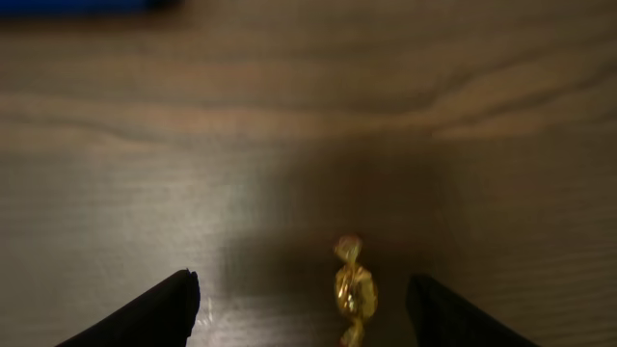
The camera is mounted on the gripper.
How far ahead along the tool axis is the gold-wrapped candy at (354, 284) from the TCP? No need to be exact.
0.04 meters.

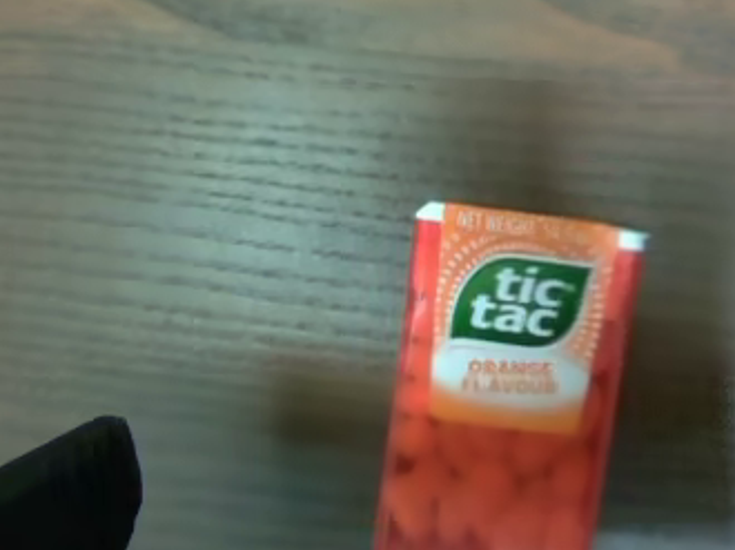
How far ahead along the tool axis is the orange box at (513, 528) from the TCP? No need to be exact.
0.01 meters.

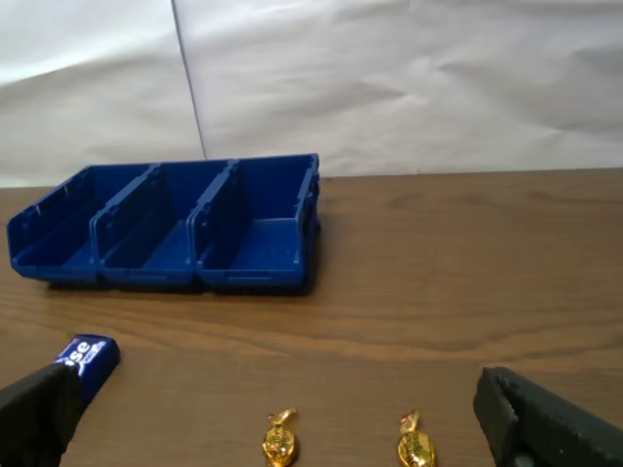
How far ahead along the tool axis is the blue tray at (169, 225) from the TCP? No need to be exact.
0.39 meters.

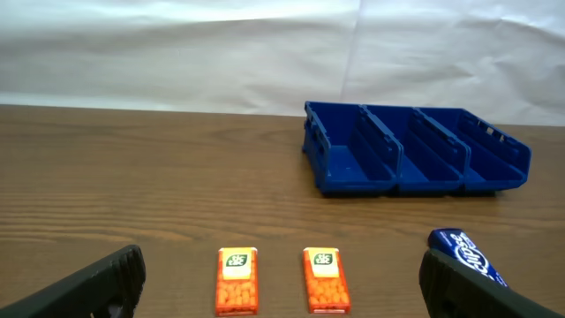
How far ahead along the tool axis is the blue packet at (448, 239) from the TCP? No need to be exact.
0.18 meters.

